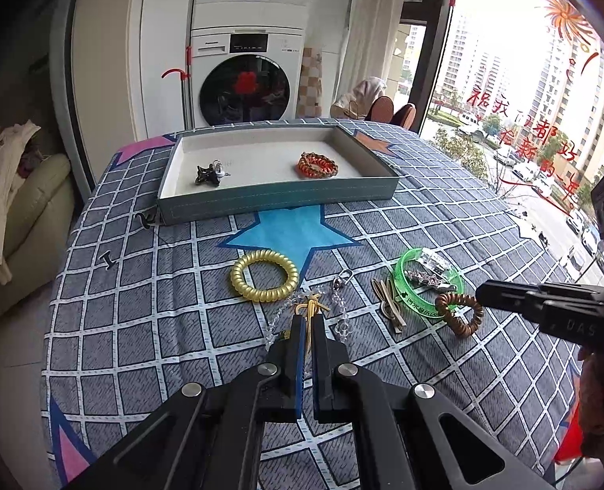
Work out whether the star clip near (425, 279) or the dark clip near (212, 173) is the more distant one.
The dark clip.

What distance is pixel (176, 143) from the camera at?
Around 322 mm.

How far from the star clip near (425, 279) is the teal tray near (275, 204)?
Around 175 mm.

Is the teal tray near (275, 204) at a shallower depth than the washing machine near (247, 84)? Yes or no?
Yes.

